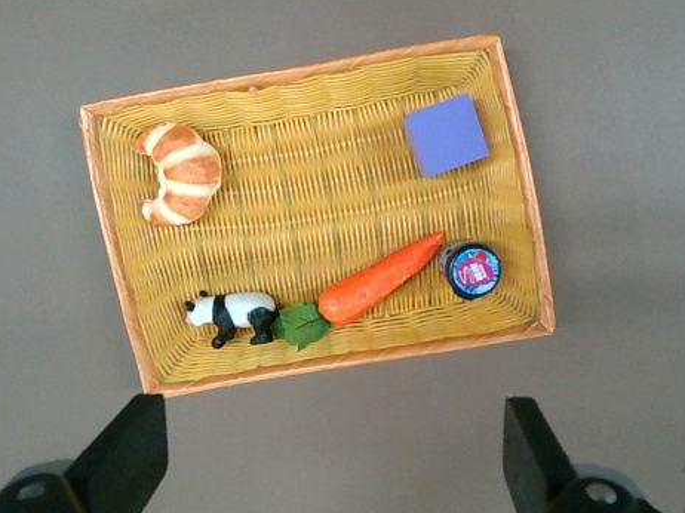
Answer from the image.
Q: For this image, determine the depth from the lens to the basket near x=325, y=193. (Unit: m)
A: It's about 0.586 m away.
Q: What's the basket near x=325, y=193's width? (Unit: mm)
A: I'd put it at 279 mm.
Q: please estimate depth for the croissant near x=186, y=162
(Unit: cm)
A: About 53.8 cm from the camera.
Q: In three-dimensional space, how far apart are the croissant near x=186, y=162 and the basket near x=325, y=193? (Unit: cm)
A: Just about 13.9 cm.
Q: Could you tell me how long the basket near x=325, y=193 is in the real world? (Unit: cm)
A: around 39.7 cm
